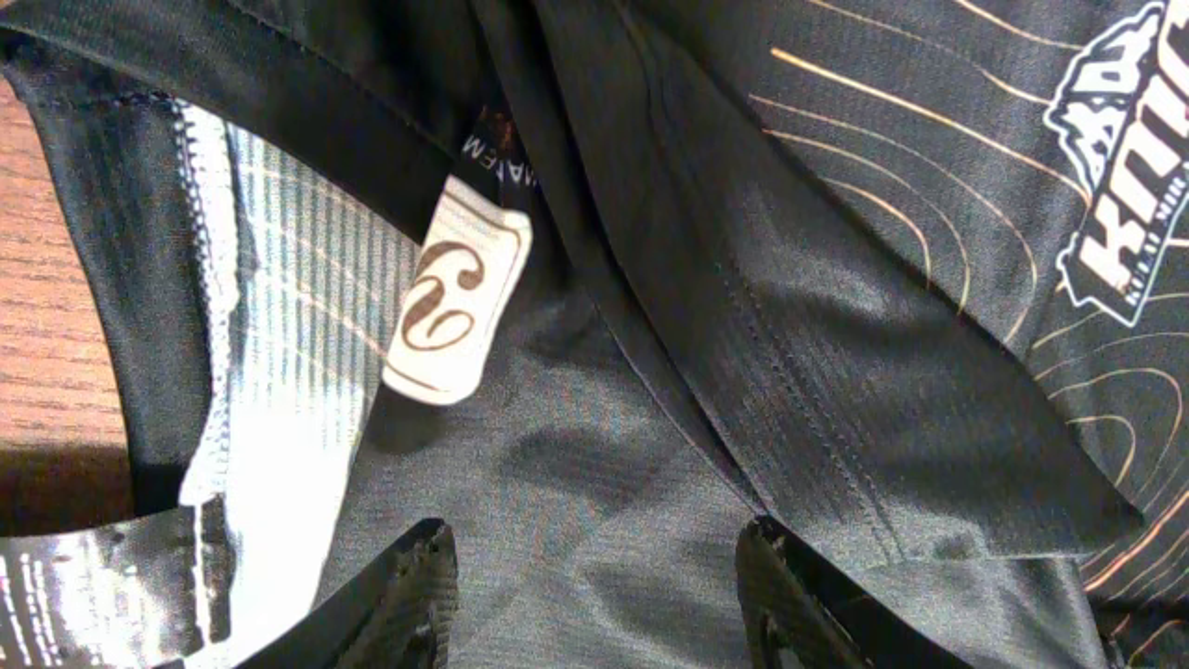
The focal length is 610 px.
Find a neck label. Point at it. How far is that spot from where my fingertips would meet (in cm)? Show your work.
Where the fingertips would meet: pixel (594, 549), depth ≈ 9.5 cm
Neck label: pixel (456, 296), depth ≈ 10.7 cm
Forward = object depth − fingertip depth = 10.7 − 9.5 = 1.2 cm
Right of the fingertips ≈ -2.5 cm
Down from the fingertips ≈ -4.1 cm
Distance = √(forward² + right² + down²) = √(1.2² + (-2.5)² + (-4.1)²) = 4.9 cm
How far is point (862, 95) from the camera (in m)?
0.117
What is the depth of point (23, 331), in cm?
9.5
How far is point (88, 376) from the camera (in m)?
0.099
